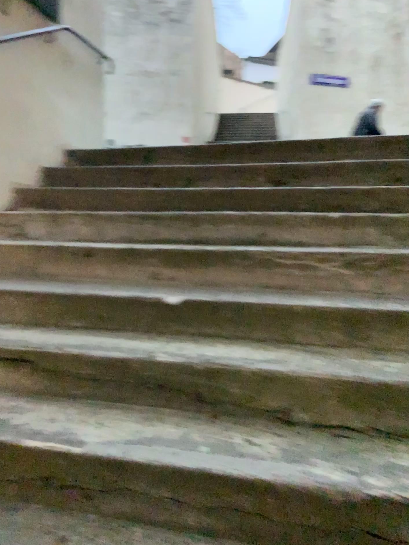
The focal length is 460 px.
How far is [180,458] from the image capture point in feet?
3.68

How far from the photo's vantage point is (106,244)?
2.09 m

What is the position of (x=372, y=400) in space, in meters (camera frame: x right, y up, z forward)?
(0.46, -0.35, 1.28)

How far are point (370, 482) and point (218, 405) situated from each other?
475mm

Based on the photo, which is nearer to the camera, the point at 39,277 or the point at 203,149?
the point at 39,277

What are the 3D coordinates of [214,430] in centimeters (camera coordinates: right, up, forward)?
(3, -42, 125)

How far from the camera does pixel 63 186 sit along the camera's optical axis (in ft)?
9.69

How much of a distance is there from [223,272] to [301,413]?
783mm

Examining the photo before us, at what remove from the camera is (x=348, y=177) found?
2601 mm

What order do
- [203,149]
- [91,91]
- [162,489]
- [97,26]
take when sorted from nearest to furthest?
1. [162,489]
2. [203,149]
3. [91,91]
4. [97,26]

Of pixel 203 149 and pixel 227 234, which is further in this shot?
pixel 203 149

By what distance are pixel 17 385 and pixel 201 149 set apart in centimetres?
201

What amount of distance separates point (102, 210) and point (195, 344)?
133cm

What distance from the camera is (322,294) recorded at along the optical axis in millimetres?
1715

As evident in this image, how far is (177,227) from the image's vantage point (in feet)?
7.52

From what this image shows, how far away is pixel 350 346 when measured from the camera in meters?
1.54

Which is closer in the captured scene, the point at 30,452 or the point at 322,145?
the point at 30,452

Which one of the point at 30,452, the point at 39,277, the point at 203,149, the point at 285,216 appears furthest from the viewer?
the point at 203,149

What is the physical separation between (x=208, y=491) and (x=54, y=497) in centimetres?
40

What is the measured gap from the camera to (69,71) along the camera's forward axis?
3.35 metres

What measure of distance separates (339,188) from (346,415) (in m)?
1.53

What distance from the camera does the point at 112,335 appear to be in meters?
1.63

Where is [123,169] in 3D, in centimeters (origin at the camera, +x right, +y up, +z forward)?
(-53, 68, 305)
